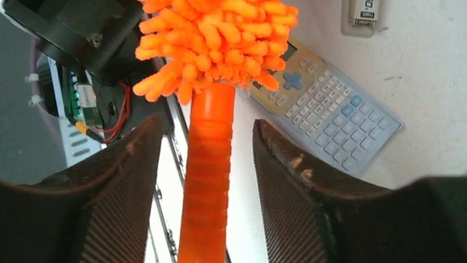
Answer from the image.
the calculator at pixel (319, 107) lateral side relative to the gripper ... right
the calculator at pixel (319, 107) forward separation from the gripper tips along the tool axis (cm) ... 10.1
the smooth orange handle at pixel (201, 250) horizontal offset from tool tip (cm) ... 0.2 left
